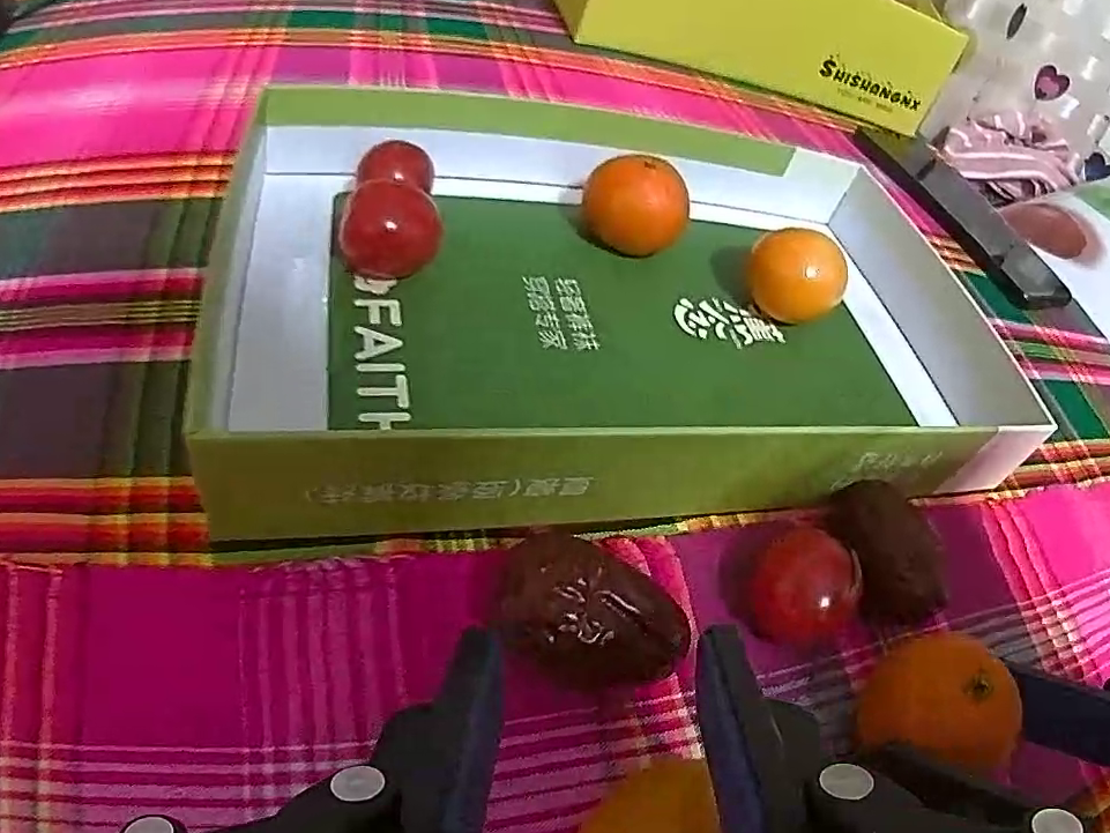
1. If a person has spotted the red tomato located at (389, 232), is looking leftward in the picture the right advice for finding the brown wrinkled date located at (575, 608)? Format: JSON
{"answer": "no"}
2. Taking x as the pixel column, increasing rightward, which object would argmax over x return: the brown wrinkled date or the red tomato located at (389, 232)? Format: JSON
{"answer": "the brown wrinkled date"}
